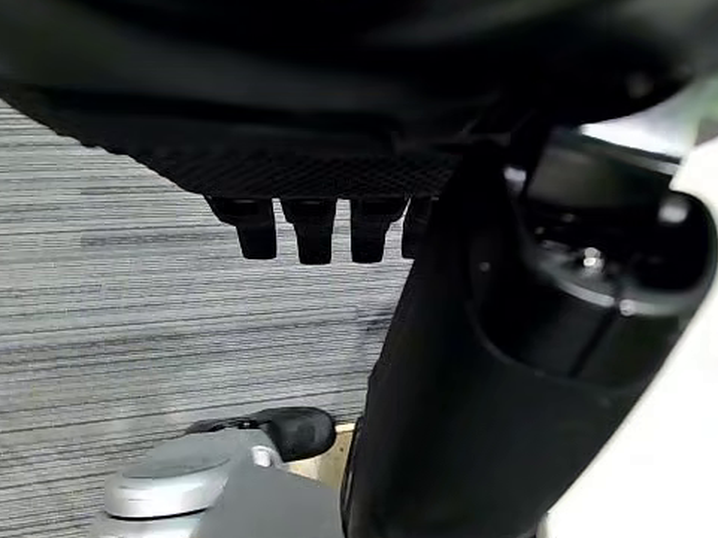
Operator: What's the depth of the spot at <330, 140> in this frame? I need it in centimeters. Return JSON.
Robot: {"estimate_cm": 6.2}
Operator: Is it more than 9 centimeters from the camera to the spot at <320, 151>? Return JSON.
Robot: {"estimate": false}
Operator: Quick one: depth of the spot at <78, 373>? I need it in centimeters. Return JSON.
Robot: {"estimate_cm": 55.1}
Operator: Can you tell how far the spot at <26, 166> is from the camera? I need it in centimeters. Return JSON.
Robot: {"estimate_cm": 60.5}
